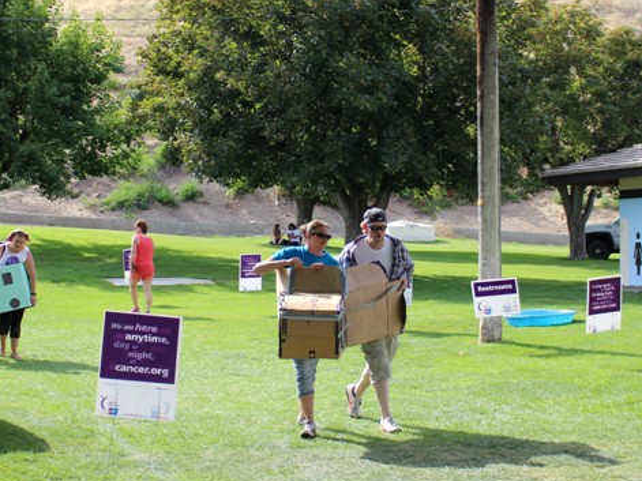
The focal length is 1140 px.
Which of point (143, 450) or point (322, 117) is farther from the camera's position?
point (322, 117)

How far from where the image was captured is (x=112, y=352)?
838 cm

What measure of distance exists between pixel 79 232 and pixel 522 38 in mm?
22195

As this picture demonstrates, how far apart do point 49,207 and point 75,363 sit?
161ft

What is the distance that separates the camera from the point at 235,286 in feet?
103

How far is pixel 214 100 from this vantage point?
33.3 m

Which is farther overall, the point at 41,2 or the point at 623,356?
the point at 41,2

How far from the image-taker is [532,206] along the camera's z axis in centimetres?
7952

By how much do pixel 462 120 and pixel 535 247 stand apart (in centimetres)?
2977

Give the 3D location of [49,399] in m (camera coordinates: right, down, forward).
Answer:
(-2.80, 1.65, 11.74)

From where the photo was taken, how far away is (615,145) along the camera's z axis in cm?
4976

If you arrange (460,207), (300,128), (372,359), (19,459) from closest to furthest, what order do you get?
(19,459)
(372,359)
(300,128)
(460,207)

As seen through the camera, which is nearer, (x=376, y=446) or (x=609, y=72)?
(x=376, y=446)

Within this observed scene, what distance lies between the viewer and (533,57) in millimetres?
44646

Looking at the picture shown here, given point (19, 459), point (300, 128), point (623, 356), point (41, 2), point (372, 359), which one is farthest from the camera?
point (41, 2)

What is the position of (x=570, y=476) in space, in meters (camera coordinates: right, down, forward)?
(1.87, 1.77, 8.63)

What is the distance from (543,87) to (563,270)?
6331 mm

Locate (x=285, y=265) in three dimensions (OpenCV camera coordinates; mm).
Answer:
(-296, 205, 9558)

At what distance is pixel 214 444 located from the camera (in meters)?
9.73

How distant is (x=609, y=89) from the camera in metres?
48.5

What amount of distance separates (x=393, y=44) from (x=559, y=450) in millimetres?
25641

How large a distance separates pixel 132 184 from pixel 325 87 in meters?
37.9

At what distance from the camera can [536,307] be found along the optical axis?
2498 cm
